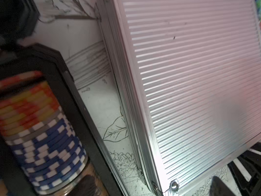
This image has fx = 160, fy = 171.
<question>Relative to my gripper, is the small silver ribbed aluminium case located at <192, 75> on the left or the right? Format: JSON</question>
<answer>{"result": "right"}</answer>
<question>How much more forward travel do the fingers need to be level with the small silver ribbed aluminium case located at <192, 75>? Give it in centimetres. Format: JSON</question>
<answer>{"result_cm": 10.2}</answer>
<question>you need to point at the small silver ribbed aluminium case located at <192, 75> - up or down in your camera picture? Format: JSON</question>
<answer>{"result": "up"}</answer>
